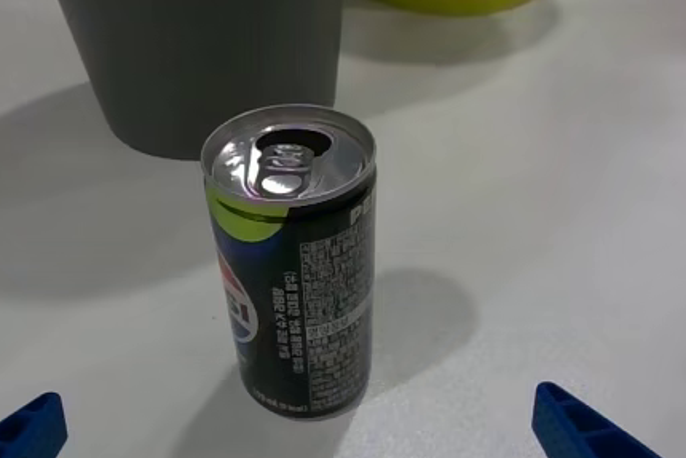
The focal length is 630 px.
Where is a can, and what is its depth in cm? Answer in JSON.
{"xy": [292, 214], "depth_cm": 17.2}
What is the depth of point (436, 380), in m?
0.247
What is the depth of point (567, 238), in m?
0.306
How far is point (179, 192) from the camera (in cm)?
35.2
